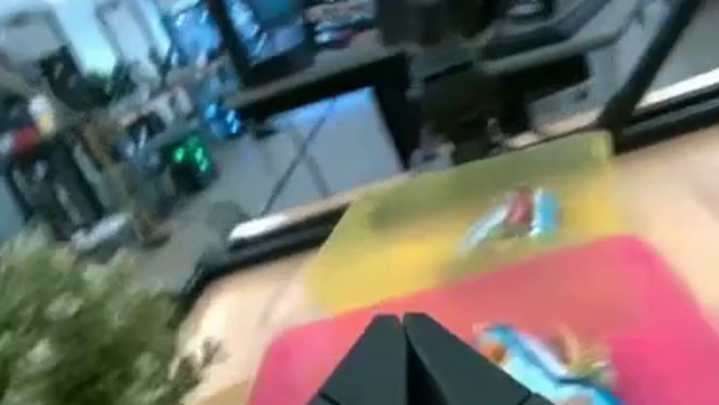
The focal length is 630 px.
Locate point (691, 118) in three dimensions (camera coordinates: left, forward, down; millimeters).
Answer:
(-347, 665, -87)

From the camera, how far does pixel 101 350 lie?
0.302m

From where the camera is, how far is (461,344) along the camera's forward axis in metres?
0.091

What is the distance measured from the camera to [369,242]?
647 mm

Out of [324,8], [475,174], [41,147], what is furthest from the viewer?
[41,147]

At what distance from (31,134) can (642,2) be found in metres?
4.062

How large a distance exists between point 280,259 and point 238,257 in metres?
0.061

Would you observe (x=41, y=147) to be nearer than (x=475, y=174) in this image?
No

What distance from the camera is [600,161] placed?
0.561 m

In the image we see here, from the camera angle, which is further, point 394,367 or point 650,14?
point 650,14

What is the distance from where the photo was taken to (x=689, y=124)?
2.188 feet

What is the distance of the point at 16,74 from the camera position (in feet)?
14.113

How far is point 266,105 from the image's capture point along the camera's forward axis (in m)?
1.247

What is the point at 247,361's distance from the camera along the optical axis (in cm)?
56.8

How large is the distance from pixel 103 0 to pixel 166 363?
16.064ft

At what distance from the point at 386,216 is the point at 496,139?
16.2 cm

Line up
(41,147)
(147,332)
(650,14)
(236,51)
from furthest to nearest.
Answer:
(41,147)
(236,51)
(650,14)
(147,332)

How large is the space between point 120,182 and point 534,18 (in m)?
4.283

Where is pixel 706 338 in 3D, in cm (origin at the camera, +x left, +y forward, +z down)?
(-17.6, 31.9, 6.9)

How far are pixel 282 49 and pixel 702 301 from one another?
950 millimetres

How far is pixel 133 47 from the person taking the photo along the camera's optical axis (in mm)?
4678

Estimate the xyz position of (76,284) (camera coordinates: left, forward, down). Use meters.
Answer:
(0.145, 0.311, 0.042)

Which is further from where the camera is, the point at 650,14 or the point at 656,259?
the point at 650,14
